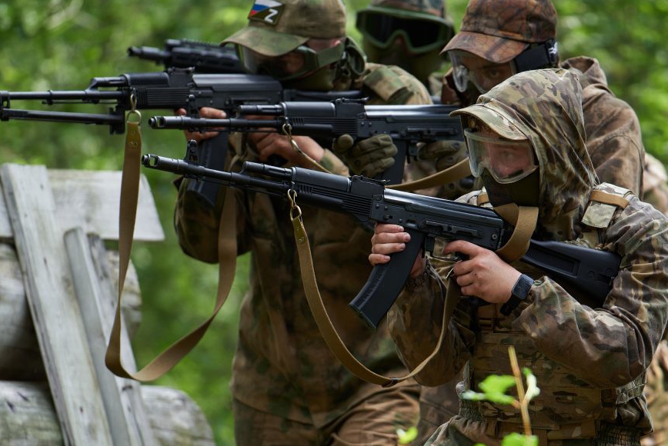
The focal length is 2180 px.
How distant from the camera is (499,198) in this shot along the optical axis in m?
8.32

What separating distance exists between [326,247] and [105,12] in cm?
1251

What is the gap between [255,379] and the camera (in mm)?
11269

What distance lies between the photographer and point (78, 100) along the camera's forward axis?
10.5 meters

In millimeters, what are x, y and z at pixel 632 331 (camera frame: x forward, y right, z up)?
(7557, 1032, -374)

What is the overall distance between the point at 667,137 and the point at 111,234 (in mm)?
10126

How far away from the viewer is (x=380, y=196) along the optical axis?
27.5 feet

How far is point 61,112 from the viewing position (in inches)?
419

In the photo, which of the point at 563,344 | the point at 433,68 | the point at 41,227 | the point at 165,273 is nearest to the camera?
the point at 563,344

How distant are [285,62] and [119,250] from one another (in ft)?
4.31

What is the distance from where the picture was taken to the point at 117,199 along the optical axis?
1247 cm

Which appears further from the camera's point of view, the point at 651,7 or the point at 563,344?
the point at 651,7

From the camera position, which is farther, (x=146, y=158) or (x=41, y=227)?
(x=41, y=227)

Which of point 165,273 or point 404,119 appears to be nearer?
point 404,119

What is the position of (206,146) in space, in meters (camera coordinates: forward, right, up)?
(11.00, -0.64, 0.39)

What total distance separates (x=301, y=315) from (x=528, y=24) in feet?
6.31

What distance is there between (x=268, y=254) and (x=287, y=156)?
59cm

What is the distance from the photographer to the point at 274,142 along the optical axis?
10.8 meters

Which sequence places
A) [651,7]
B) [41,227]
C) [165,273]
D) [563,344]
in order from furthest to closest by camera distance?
[165,273], [651,7], [41,227], [563,344]

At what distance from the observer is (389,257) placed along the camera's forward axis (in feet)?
27.1

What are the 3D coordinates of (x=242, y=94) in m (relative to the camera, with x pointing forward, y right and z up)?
(11.08, -0.47, 0.65)

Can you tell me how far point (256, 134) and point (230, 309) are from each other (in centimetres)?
2004

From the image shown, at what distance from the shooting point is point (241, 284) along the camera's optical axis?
92.8 feet
